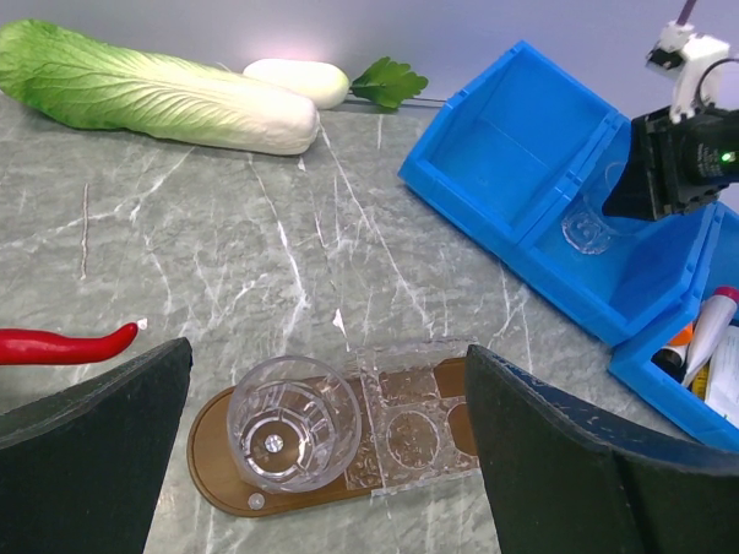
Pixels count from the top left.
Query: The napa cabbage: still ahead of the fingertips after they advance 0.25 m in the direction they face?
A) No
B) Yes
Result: B) Yes
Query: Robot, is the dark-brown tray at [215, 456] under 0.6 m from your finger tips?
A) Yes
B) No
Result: A) Yes
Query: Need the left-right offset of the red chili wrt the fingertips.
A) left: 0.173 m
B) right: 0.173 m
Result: A) left: 0.173 m
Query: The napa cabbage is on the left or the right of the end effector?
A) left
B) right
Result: A) left
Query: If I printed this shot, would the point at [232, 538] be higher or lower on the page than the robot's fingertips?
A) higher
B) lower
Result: B) lower
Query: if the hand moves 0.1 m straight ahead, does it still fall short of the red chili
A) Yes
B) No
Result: B) No
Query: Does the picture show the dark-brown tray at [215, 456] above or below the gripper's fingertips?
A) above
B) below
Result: B) below
